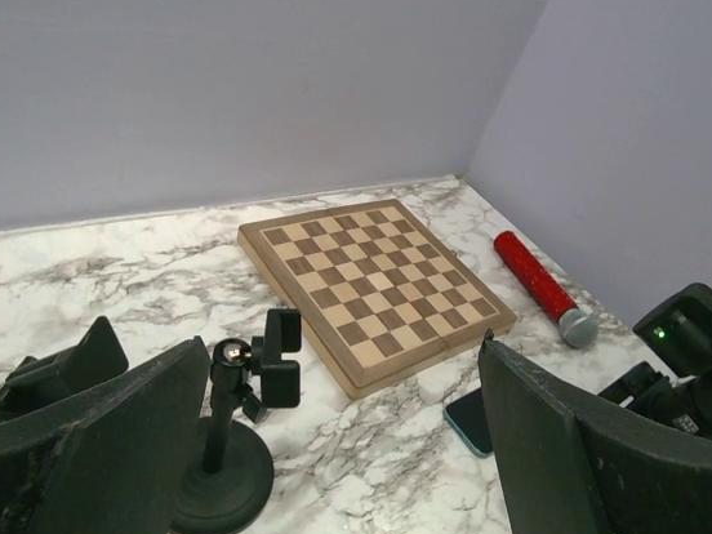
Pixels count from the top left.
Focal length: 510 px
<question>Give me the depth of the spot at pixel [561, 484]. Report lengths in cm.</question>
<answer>It's roughly 8.7cm from the lens.</answer>
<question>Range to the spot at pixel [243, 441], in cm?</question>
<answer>I'd say 46.4cm.</answer>
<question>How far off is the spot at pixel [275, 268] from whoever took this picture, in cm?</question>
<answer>64.2cm from the camera.</answer>
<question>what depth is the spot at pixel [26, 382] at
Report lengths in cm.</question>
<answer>I'd say 42.3cm.</answer>
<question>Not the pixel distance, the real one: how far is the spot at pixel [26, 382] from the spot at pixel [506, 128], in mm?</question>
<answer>865mm</answer>
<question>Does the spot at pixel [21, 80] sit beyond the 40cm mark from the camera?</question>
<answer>yes</answer>
